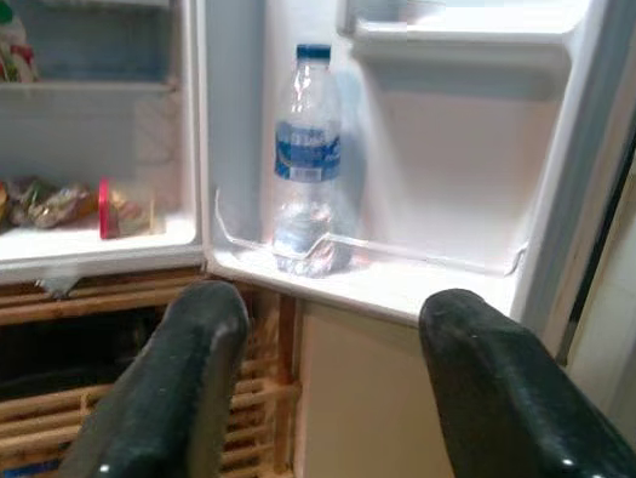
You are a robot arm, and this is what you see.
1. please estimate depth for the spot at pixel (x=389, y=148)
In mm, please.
About 454 mm.
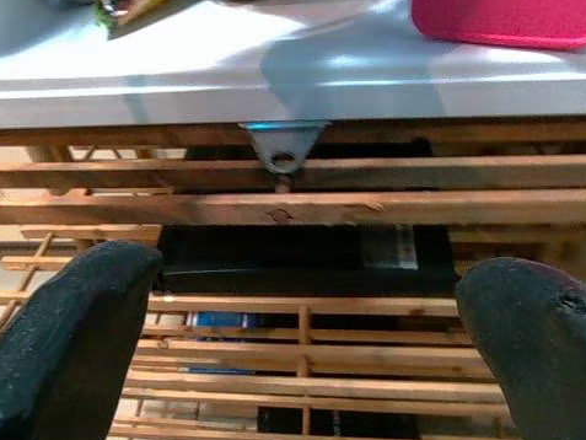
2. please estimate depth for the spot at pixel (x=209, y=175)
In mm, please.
About 269 mm.
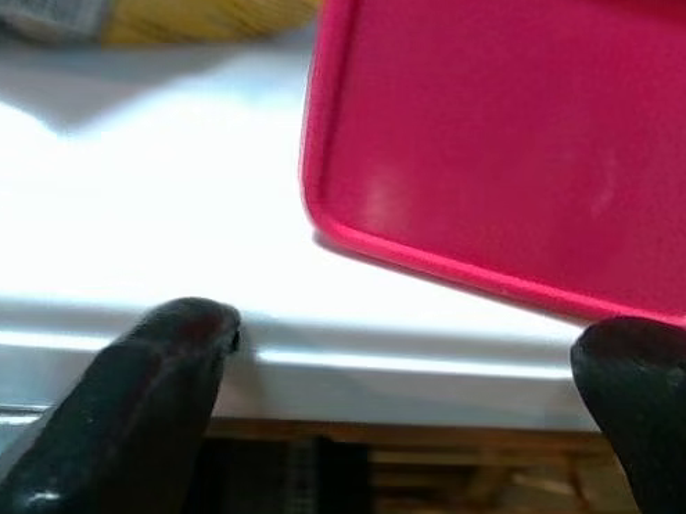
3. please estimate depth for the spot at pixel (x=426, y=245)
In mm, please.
About 112 mm.
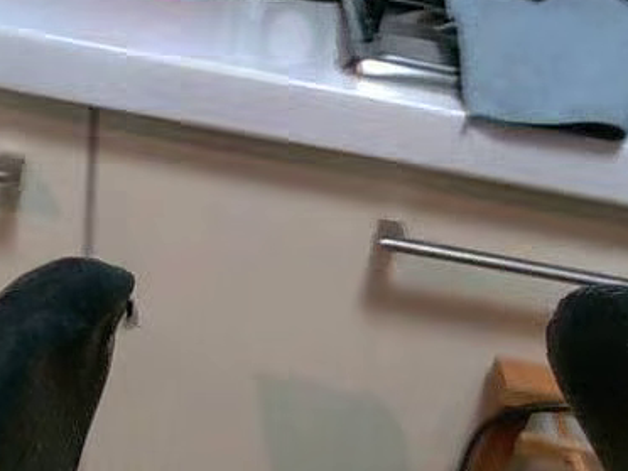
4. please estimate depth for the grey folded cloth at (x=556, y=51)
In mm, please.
About 428 mm.
